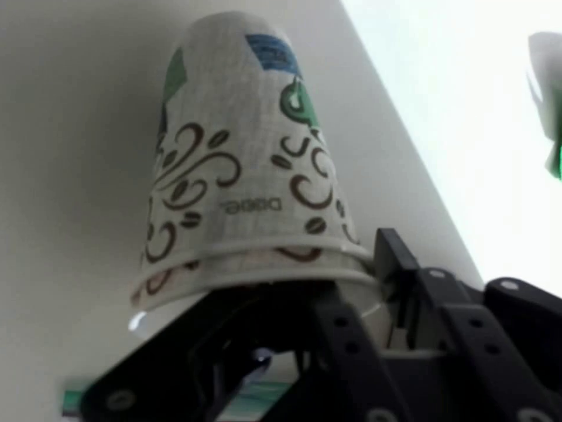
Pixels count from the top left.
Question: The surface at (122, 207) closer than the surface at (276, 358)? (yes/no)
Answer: yes

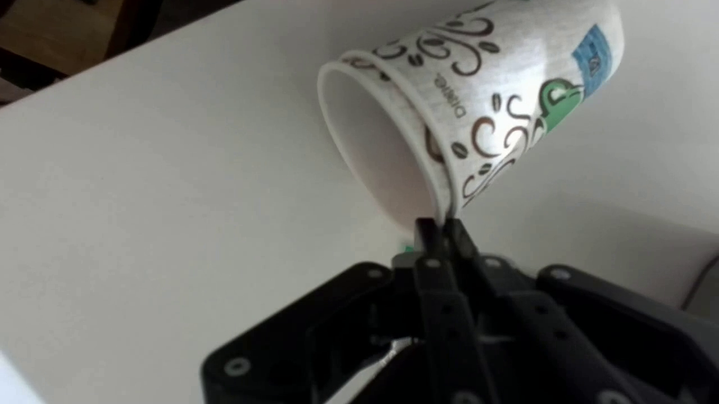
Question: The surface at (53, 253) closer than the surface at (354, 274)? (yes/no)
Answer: no

